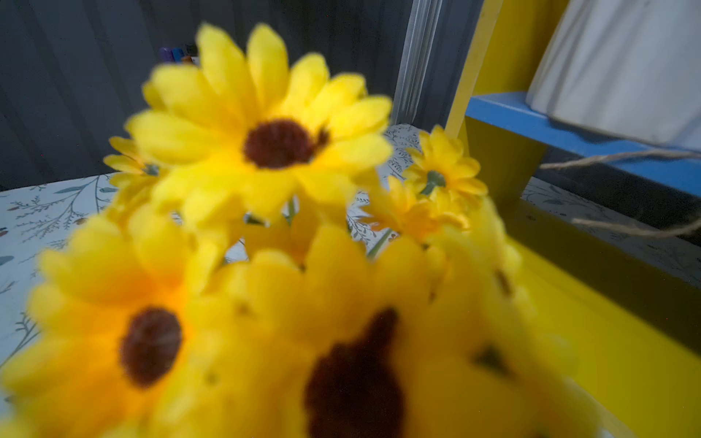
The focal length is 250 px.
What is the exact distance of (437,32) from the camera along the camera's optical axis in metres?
0.554

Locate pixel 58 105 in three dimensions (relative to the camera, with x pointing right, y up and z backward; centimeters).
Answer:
(-34.8, 12.6, -30.3)

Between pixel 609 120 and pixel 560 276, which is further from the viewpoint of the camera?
pixel 560 276

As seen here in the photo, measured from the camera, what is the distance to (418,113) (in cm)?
64.7

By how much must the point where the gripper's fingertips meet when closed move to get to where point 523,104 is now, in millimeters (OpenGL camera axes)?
(124, 121, -72)

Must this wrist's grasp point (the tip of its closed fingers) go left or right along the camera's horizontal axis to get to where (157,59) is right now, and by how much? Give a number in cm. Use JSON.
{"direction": "left", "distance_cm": 24.9}

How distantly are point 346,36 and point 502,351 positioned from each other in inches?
22.37

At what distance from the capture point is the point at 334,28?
1.541 ft

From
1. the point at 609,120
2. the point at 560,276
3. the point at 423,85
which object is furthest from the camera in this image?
the point at 423,85

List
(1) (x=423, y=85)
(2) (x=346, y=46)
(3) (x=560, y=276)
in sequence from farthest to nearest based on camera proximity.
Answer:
1. (1) (x=423, y=85)
2. (2) (x=346, y=46)
3. (3) (x=560, y=276)

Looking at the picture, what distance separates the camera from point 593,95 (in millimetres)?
126

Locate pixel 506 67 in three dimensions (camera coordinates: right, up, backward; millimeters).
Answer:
(125, 104, -185)

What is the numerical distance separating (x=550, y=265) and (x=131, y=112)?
21.55 inches

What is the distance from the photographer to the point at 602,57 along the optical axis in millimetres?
121

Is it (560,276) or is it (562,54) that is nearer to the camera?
(562,54)

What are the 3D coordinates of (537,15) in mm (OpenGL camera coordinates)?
(142, 134, -176)

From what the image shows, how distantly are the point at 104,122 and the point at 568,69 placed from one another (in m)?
0.490

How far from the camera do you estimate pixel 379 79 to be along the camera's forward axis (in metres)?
0.583

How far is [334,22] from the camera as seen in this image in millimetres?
465

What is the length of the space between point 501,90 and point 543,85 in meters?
0.052

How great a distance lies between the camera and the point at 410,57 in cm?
58.3

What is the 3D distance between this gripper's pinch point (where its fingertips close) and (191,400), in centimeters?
6.3

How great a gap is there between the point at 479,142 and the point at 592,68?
0.298 ft

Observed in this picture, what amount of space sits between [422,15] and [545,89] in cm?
52.5

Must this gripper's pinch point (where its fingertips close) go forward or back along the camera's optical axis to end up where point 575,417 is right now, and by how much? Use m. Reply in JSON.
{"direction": "back", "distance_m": 0.049}

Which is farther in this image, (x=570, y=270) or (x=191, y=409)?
(x=570, y=270)

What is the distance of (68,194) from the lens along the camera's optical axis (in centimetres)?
28.1
